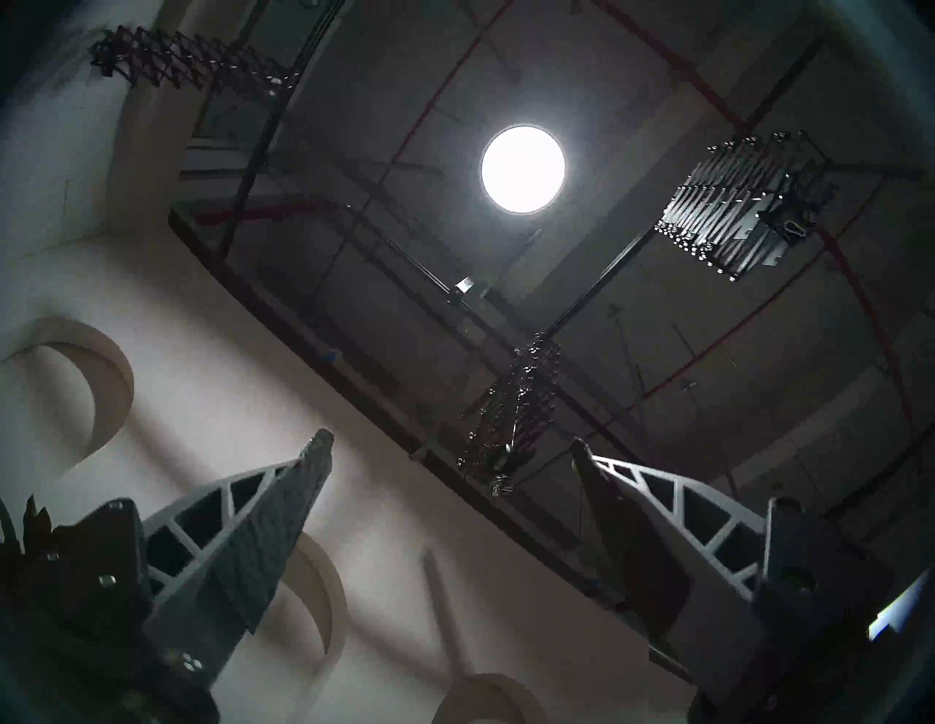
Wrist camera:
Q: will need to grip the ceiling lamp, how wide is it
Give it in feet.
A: 1.4 feet
